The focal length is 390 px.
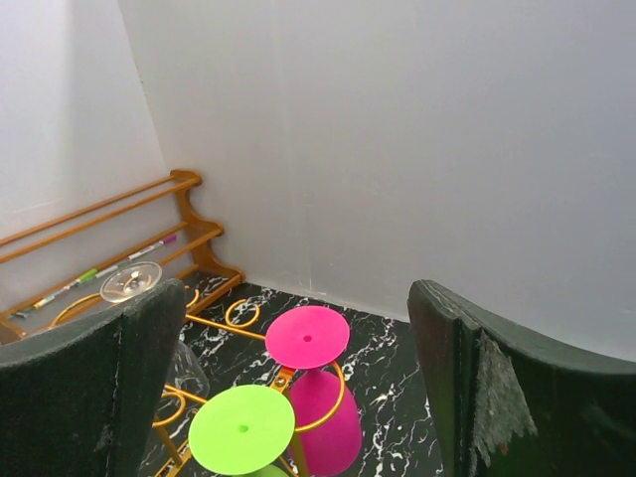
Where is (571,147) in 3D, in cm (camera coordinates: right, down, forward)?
(38.8, -14.5, 59.2)

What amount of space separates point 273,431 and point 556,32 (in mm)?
621

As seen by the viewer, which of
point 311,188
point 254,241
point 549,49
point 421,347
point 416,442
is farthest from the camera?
point 254,241

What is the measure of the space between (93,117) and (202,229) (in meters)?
0.359

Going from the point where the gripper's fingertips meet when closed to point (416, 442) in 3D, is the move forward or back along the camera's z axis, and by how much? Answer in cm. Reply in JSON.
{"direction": "forward", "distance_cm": 45.7}

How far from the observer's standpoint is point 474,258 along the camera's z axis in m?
0.746

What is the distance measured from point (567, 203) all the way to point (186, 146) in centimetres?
82.4

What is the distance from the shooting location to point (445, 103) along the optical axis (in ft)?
2.135

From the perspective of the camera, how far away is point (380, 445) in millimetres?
608

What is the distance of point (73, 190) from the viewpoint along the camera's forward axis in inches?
32.58

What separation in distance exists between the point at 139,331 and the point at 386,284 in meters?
0.787

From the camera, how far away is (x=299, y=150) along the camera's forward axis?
82.3 cm

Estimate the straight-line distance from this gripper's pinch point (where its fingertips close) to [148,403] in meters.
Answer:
0.063

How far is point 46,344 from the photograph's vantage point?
0.082 m

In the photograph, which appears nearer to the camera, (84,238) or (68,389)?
(68,389)

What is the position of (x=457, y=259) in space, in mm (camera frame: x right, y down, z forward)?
(272, 34, 763)

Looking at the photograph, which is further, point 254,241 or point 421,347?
point 254,241

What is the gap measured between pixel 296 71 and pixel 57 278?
66.2cm

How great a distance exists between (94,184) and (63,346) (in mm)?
916

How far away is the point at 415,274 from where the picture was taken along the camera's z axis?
2.693 feet

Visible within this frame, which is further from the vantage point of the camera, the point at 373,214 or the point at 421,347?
the point at 373,214

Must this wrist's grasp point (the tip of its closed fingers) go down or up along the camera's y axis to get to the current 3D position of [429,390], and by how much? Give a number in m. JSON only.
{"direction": "down", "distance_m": 0.032}

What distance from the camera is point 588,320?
0.695 meters

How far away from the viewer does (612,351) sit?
70.0cm

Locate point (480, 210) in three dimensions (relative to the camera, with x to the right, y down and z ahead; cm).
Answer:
(29.1, -5.8, 70.1)

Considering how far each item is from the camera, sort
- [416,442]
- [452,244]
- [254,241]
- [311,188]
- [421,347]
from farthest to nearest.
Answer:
[254,241] > [311,188] > [452,244] > [416,442] > [421,347]

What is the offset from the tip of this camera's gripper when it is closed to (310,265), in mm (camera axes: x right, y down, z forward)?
(-12, 40, 802)
